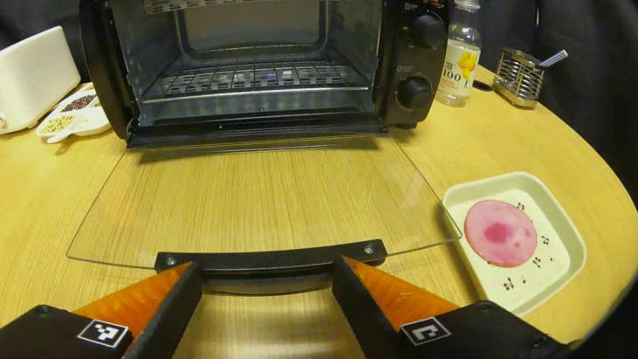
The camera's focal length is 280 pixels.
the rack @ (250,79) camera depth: 27.3 cm
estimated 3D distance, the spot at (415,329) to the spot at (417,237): 12.1 cm
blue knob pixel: Not visible
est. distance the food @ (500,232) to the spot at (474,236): 2.8 cm
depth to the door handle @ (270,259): 14.9 cm
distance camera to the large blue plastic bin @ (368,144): No large blue plastic bin visible
